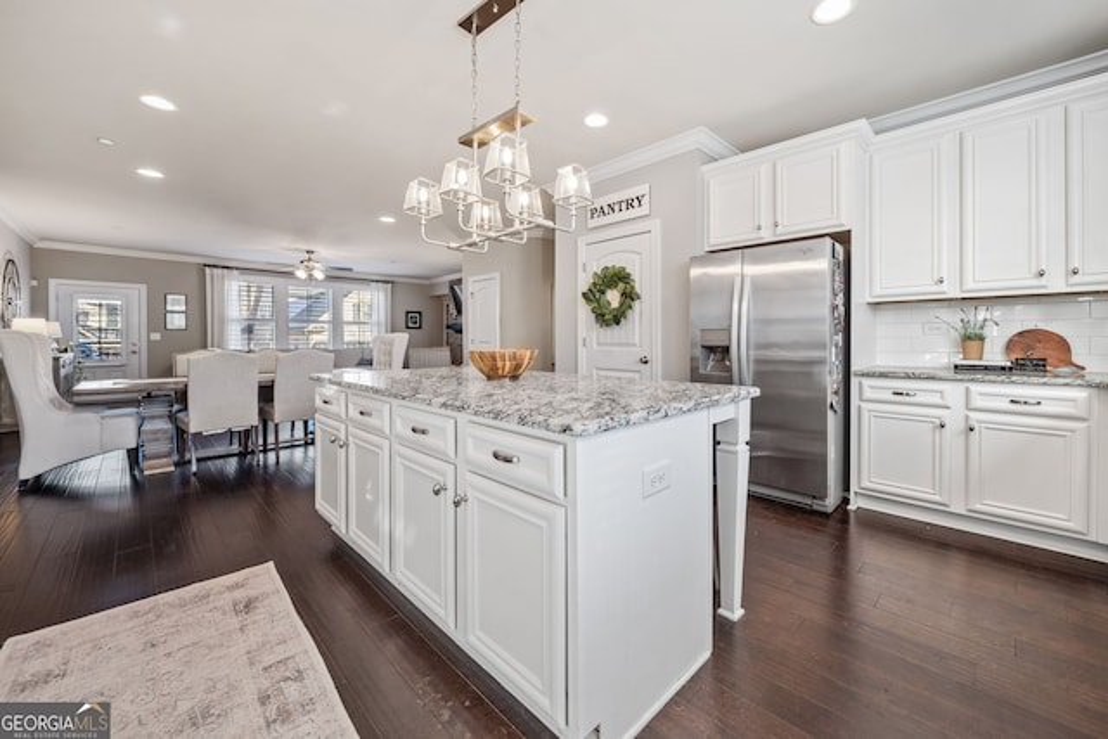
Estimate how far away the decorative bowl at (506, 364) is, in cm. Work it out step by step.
Endpoints: (469, 359), (535, 357)
Actual size: about 29.8 cm
Size in the image = sqrt((535 - 469)^2 + (359 - 357)^2) = 66 px
Focal length: about 470 px
Depth = focal length * actual size / size in the image = 470 * 29.8 / 66 = 212.2 cm
